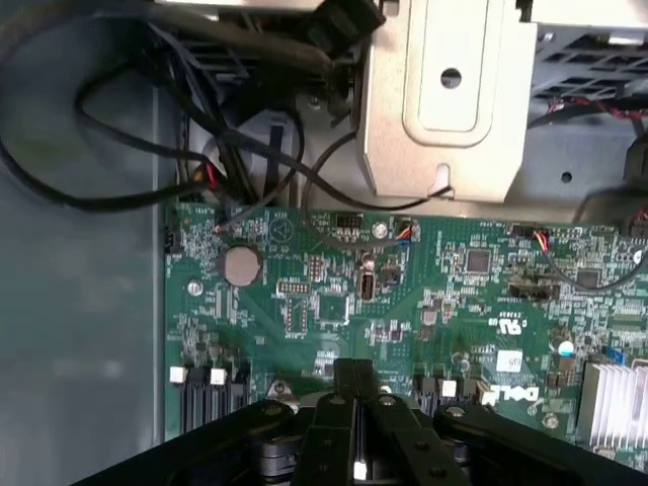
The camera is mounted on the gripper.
Q: Is the motherboard at (456,305) less than 20 in out from the lens?
A: Yes.
Q: Compute the depth of the point at (125,425) in camera coordinates.
A: About 7.1 in from the camera.
Q: What's the camera's distance to the point at (201,116)?
A: Around 7.4 in.
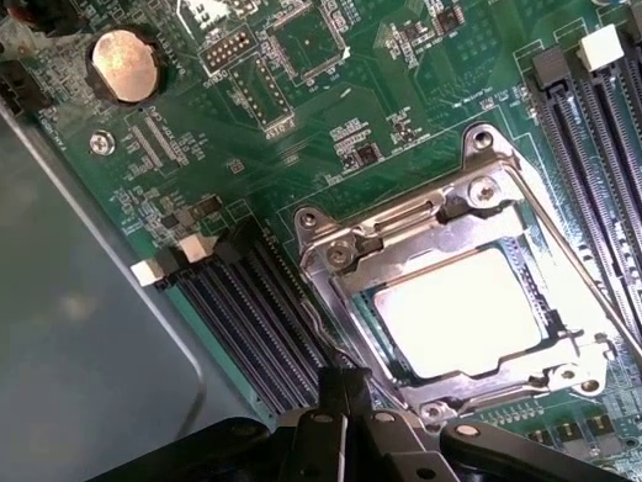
Q: Is the cpu at (466,316) less than 10 in out from the lens?
A: Yes.
Q: Compute the depth of the green motherboard at (282,115) in camera coordinates.
A: About 5.5 in from the camera.
Q: What's the camera's distance to the point at (261,227)?
A: Around 6.2 in.
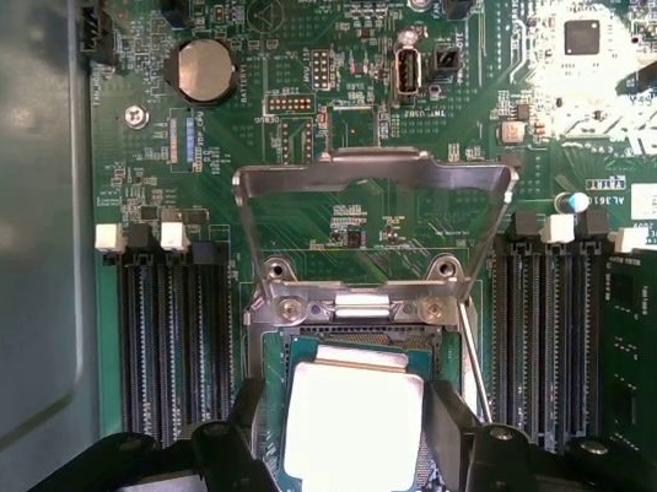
Q: Is the socket at (362,333) less than 4 in out from the lens?
A: No.
Q: Compute the depth of the cpu at (353,438) in camera coordinates.
A: About 6.1 in from the camera.
Q: What's the camera's distance to the point at (27,36)?
A: Around 5.1 in.
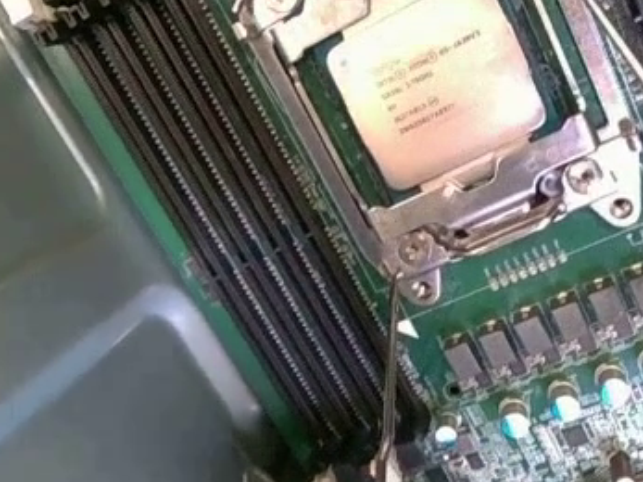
Q: Is the cpu at (434,84) less than 10 in out from the lens?
A: Yes.
Q: Compute the depth of the point at (215,99) in camera coordinates.
A: About 7.7 in from the camera.
Q: What's the camera's distance to the point at (193,202)?
A: Around 8.2 in.
